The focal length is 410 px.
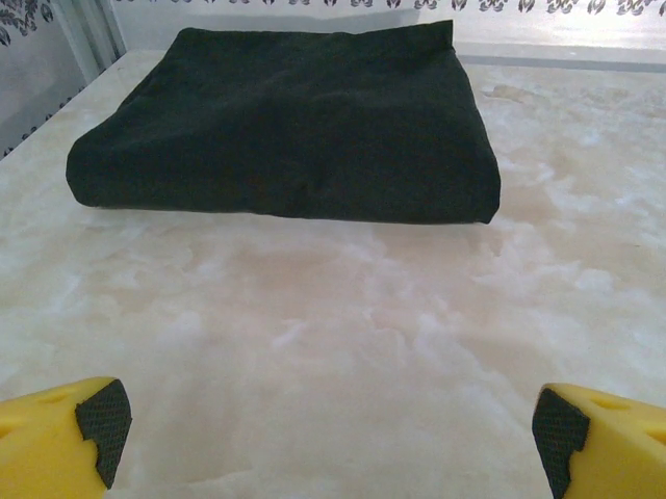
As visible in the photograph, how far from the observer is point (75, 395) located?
8.0 cm

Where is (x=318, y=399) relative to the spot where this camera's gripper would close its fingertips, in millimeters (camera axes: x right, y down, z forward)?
(-4, 25, 70)

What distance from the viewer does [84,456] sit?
0.261 feet

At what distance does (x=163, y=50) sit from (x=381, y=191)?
0.321 metres

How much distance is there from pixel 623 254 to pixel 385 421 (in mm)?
160

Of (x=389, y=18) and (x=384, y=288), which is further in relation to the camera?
(x=389, y=18)

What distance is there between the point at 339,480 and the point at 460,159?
0.162 metres

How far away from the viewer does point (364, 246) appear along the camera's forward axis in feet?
0.725

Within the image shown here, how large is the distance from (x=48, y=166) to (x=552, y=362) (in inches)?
12.75

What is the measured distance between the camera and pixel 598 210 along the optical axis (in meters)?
0.239

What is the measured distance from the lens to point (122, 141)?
231mm

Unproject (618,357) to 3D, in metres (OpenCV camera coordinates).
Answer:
(0.126, 0.045, 0.174)

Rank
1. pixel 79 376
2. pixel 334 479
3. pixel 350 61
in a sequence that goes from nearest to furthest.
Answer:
1. pixel 334 479
2. pixel 79 376
3. pixel 350 61

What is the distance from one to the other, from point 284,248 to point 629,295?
17.2 centimetres

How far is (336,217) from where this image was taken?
0.234 meters

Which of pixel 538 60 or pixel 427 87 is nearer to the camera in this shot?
pixel 427 87

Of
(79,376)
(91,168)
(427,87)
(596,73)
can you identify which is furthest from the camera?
(596,73)

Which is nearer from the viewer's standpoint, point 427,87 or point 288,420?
point 288,420

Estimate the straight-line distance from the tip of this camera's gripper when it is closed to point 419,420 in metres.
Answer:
0.079

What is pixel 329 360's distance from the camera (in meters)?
0.176

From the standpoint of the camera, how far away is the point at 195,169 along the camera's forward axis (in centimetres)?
22.5

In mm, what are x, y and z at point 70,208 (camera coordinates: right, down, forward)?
(-156, -27, 247)

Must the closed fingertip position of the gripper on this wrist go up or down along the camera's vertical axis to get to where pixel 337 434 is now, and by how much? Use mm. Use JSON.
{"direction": "down", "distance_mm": 34}

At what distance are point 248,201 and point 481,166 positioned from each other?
0.418 feet

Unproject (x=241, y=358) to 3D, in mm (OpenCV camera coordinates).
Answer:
(-36, 46, 177)

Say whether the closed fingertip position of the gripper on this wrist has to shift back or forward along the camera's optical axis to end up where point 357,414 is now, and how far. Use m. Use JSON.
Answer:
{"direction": "forward", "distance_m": 0.066}

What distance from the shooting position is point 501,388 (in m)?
0.166
